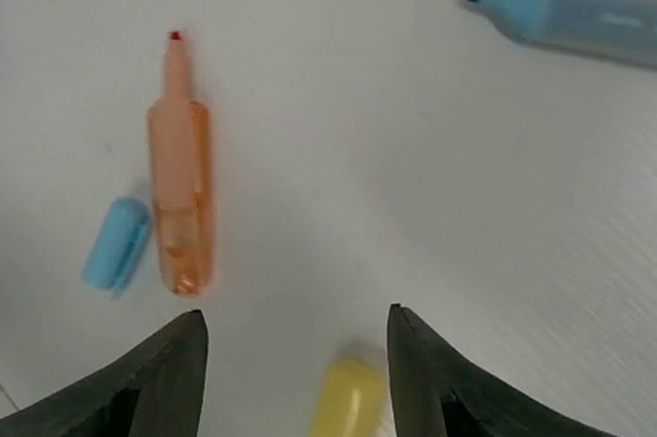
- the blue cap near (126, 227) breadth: 20 mm.
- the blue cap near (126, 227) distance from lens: 270 mm.
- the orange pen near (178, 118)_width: 25 mm.
